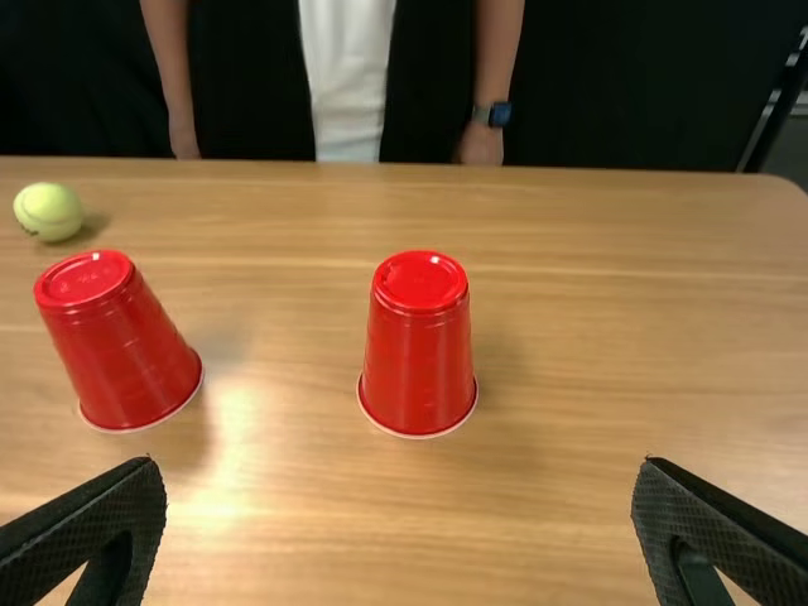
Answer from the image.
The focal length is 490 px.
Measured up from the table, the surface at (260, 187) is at 0 cm.
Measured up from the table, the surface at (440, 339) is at 9 cm.
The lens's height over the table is 31 cm.
